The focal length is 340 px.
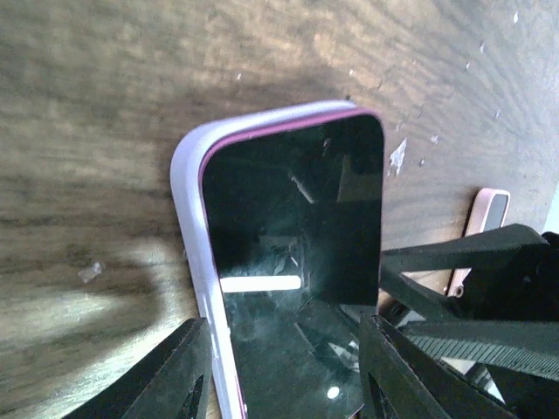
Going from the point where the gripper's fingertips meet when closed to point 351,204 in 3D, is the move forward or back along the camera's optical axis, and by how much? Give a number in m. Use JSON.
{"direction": "forward", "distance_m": 0.025}

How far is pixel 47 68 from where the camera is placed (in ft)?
0.220

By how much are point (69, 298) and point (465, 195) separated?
10.65 inches

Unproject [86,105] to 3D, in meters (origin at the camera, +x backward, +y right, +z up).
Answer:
(-0.073, -0.043, 0.023)

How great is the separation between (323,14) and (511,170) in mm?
325

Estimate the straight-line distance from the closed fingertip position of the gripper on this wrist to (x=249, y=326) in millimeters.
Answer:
15

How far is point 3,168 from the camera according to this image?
0.217ft

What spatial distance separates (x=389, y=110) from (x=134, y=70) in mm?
117

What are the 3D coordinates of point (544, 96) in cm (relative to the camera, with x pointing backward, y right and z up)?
(-37.3, 28.9, 12.8)

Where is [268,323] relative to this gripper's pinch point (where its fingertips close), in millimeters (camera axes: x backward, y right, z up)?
(-16, -5, -1)

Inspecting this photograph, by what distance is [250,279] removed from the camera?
0.101 m

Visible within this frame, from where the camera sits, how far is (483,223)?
0.901 ft

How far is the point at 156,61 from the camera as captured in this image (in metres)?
0.081

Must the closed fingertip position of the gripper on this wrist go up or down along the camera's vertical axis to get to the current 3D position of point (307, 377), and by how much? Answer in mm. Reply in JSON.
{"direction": "down", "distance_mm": 30}

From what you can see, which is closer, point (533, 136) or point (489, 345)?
point (489, 345)

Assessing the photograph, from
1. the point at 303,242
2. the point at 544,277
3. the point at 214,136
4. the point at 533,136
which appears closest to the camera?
the point at 214,136

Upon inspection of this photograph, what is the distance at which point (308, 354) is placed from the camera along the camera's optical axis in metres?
0.130

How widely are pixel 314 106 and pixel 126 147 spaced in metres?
0.065

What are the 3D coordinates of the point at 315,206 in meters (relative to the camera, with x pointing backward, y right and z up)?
(-0.110, 0.010, 0.002)

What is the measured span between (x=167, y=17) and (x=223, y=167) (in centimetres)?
3.8

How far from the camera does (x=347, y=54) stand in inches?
5.07

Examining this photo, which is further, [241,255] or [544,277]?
[544,277]

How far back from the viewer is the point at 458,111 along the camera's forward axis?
21.6 cm

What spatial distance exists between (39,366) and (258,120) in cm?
8.2

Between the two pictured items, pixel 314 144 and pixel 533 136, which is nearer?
pixel 314 144

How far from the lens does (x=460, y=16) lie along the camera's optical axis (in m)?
0.186

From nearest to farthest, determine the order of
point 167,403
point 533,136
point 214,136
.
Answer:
1. point 167,403
2. point 214,136
3. point 533,136
